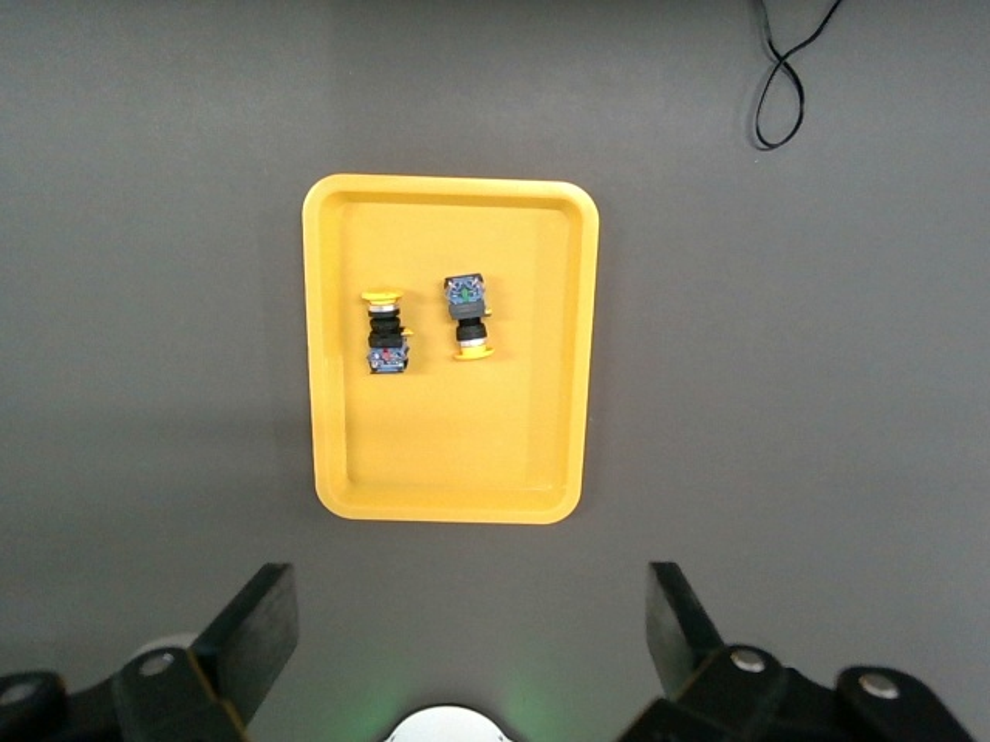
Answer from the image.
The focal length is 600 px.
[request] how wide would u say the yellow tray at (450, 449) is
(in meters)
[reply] 0.267
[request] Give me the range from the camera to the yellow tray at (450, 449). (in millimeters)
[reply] 621
